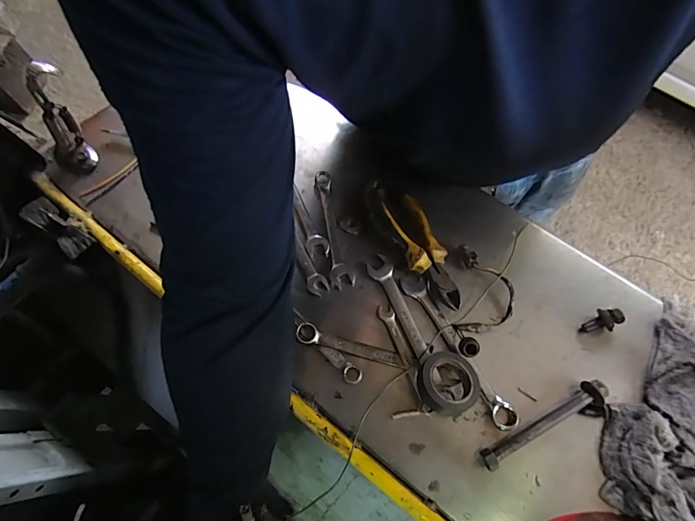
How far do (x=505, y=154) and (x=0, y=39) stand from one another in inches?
73.81

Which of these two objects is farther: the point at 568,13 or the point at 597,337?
the point at 597,337

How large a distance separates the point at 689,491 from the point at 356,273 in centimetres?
36.1

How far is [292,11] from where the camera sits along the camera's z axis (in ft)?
0.607

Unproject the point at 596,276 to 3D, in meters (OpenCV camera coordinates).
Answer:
(0.279, 0.018, 0.453)

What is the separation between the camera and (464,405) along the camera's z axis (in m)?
0.372

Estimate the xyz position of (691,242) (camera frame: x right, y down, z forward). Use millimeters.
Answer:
(1198, -64, 1408)

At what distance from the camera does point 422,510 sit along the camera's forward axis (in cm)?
36.3

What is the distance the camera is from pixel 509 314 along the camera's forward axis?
0.430 metres

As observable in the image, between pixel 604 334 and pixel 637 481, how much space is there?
0.136 m

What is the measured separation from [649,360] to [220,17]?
488mm

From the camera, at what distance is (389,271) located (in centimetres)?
43.6

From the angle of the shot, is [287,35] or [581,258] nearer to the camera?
[287,35]

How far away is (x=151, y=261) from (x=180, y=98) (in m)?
0.295

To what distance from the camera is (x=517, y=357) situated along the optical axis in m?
0.418

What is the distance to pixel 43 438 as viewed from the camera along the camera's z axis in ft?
1.644

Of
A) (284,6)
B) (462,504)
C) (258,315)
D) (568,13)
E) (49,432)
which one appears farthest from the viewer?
(49,432)

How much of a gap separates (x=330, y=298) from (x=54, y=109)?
0.366 m

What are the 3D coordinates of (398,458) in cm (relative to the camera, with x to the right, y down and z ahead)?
(4.8, 18.6, 37.9)

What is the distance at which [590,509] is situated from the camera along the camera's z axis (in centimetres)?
36.4

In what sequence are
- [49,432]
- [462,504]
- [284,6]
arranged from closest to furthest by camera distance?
[284,6]
[462,504]
[49,432]

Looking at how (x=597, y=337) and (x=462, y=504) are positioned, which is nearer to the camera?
(x=462, y=504)

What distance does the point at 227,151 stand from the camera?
0.224 meters
